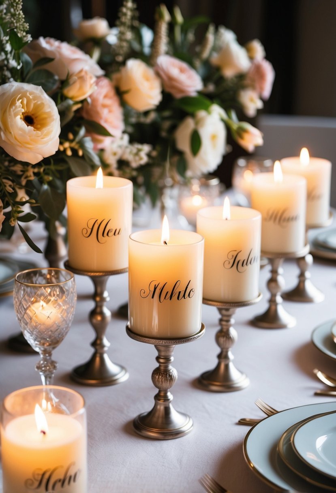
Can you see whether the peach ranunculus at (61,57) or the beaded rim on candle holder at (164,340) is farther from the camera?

The peach ranunculus.

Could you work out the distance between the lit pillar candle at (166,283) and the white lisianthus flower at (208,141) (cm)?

54.9 centimetres.

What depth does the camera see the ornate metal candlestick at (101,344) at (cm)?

105.4 centimetres.

